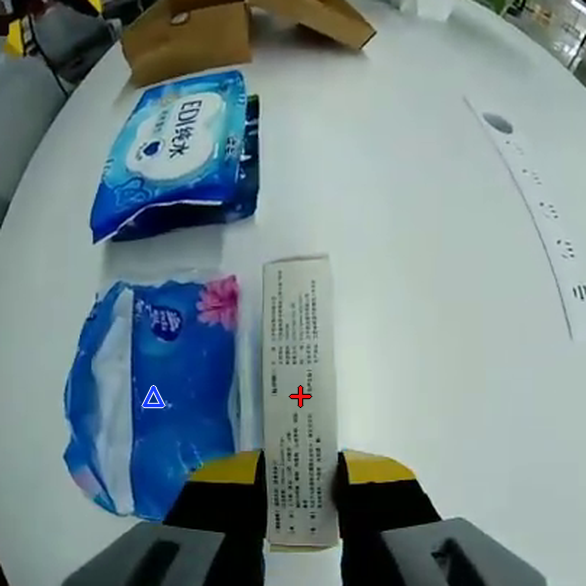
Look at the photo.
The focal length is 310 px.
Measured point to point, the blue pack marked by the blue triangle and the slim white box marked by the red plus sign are 6.3 cm apart.
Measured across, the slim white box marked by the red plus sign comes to 2.7 cm.
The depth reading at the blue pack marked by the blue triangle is 11.4 cm.
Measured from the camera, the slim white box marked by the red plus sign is 10.7 cm away.
